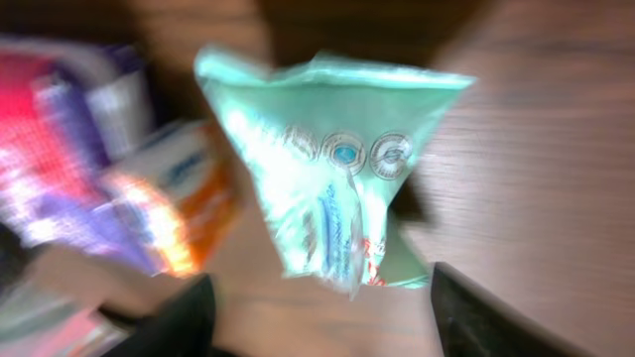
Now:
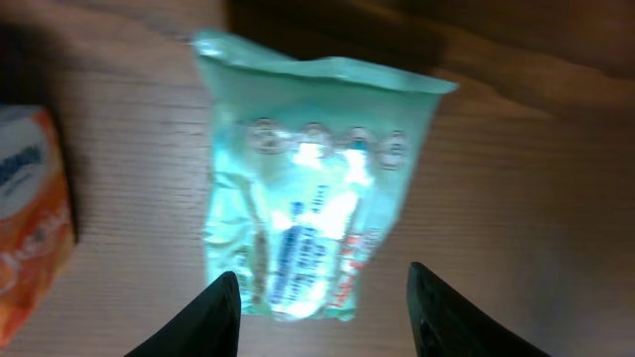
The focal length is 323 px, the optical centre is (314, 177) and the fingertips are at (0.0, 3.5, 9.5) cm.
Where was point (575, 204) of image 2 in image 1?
out of view
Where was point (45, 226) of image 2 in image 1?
[214, 200]
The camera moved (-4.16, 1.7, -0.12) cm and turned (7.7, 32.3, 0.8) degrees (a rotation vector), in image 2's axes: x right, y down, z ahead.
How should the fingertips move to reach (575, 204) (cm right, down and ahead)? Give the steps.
Same point in image 1: out of view, so can't triangulate
Depth ≈ 16.8 cm
Right of the camera ≈ 13.8 cm
Down from the camera ≈ 1.5 cm
Offset = (right, down, depth) - fingertips = (13.8, 1.5, 16.8) - (0.0, 3.5, 9.5) = (13.8, -2.0, 7.3) cm
Would the fingertips close on that exact spot? no
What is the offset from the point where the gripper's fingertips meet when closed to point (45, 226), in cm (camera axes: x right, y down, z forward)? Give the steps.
Same point in image 1: (214, 200)
Lens distortion: small
With the camera's turn undone = (214, 200) rotated by (-7.7, -32.3, -0.8) degrees = (-71, 272)
Parallax in x = -71 - 45 = -116 px
Pixels from centre = -71 - 314 = -385 px
Depth = (focal length × move right - pixels from centre × move ahead) / parallax = (323 × (-4.16) - (-385) × (-0.12)) / (-116) = (-1343.68 - 46.2) / (-116) = -1389.88 / (-116) = 12.0 cm
Right of the camera = (x - centre x) × depth / focal length = (45 - 314) × 12.0 / 323 = -10.0 cm
Down from the camera = (y - centre y) × depth / focal length = (226 - 177) × 12.0 / 323 = 1.8 cm
Offset = (right, down, depth) - fingertips = (-10.0, 1.8, 12.0) - (0.0, 3.5, 9.5) = (-10.0, -1.7, 2.5) cm
Would the fingertips close on that exact spot? no
